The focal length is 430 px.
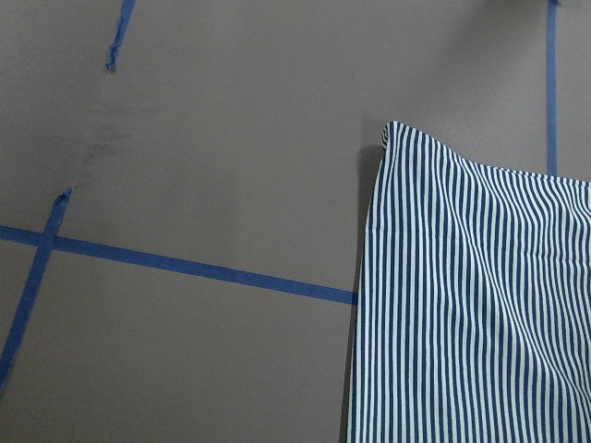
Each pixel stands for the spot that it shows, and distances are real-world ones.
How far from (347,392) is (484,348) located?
0.370ft

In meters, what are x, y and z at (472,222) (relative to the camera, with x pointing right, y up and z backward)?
(0.149, 0.000, -0.362)

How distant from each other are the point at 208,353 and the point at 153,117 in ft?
0.629

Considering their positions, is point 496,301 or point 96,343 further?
point 496,301

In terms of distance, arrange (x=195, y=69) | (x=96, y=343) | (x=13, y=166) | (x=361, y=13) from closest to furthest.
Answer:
(x=96, y=343) < (x=13, y=166) < (x=195, y=69) < (x=361, y=13)

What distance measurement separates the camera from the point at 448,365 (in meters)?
0.326

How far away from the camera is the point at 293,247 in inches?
13.26

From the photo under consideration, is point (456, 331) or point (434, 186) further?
point (434, 186)

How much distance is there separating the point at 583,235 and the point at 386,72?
0.223m

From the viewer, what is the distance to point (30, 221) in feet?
1.035

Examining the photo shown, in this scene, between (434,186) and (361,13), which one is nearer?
(434,186)

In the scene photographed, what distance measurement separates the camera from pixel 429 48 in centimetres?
40.4

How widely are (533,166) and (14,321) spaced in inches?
17.21

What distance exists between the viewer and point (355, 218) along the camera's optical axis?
1.153ft

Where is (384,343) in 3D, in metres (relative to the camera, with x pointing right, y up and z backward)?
(0.067, -0.091, -0.324)

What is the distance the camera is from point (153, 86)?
356 millimetres

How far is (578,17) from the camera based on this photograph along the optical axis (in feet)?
1.440

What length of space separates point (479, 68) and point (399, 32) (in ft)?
0.274

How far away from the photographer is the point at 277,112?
1.200 feet

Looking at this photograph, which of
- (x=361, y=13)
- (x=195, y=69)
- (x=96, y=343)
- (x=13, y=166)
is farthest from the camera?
(x=361, y=13)

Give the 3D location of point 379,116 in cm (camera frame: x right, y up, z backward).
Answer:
(7.4, 9.4, -37.9)

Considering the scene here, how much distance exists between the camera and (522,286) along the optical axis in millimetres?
353

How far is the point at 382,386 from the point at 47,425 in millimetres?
232
